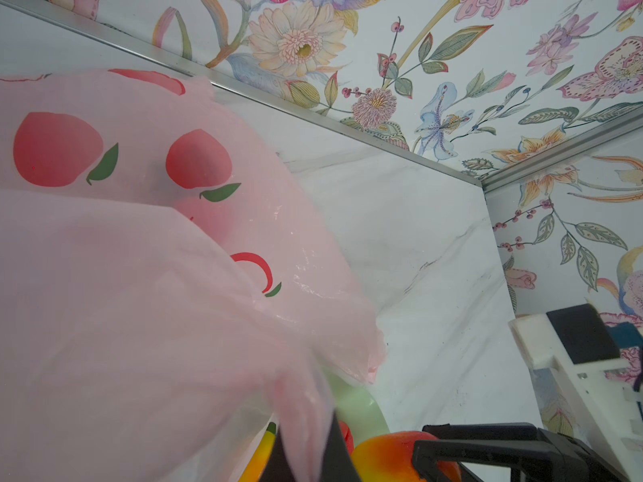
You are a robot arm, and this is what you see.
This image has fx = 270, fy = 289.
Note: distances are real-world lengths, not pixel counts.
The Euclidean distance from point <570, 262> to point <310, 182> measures 64.0 centimetres.
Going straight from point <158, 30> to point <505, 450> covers 53.5 centimetres.
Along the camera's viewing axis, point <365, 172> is 50.5 centimetres out.
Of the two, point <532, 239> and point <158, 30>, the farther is point <532, 239>.
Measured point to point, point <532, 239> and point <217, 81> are 79.3 centimetres apart.
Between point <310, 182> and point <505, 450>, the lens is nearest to point <505, 450>.
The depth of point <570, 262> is 64.9 centimetres.
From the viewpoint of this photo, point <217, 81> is 39.9 centimetres away.
